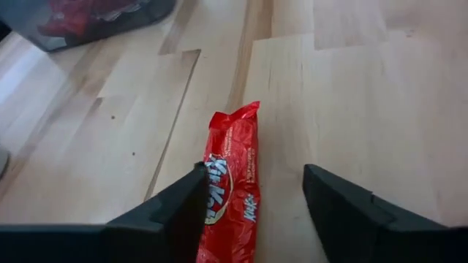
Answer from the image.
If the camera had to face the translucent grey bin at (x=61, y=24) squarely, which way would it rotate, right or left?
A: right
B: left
B
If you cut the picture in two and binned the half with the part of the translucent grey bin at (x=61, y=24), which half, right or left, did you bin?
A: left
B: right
A
